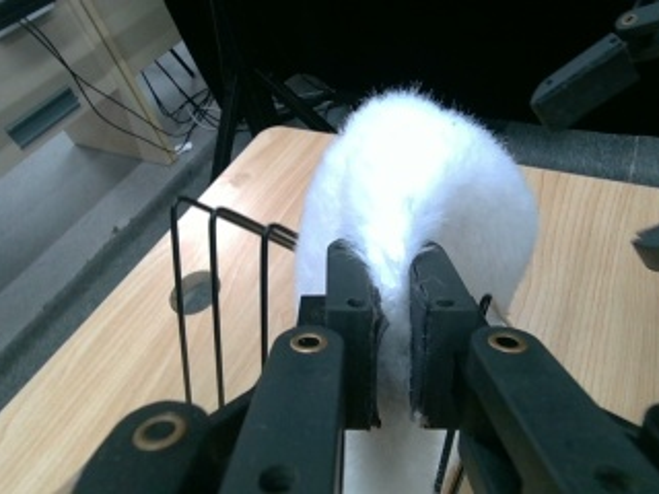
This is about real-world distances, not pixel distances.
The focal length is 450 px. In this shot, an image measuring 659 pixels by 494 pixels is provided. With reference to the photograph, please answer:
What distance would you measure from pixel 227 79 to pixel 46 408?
112.0 cm

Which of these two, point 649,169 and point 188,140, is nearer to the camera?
point 649,169

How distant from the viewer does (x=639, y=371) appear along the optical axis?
292 millimetres

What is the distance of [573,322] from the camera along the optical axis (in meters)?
0.324

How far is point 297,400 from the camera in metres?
0.058

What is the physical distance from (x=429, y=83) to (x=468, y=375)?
1388 millimetres

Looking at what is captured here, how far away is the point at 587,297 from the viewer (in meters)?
0.334

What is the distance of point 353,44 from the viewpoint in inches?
53.20

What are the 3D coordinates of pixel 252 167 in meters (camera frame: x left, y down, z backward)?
(0.090, -0.093, -0.525)

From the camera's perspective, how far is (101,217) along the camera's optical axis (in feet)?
4.809

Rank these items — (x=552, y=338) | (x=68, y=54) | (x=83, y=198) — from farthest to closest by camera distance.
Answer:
(x=83, y=198) > (x=68, y=54) > (x=552, y=338)

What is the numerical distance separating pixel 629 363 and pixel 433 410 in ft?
0.938

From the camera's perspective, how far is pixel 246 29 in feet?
4.127

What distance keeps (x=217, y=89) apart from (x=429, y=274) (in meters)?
1.464

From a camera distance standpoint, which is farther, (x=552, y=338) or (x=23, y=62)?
(x=23, y=62)

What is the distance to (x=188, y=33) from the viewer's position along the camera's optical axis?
127.2cm

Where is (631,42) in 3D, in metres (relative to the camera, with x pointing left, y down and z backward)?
(-0.120, -0.081, -0.174)
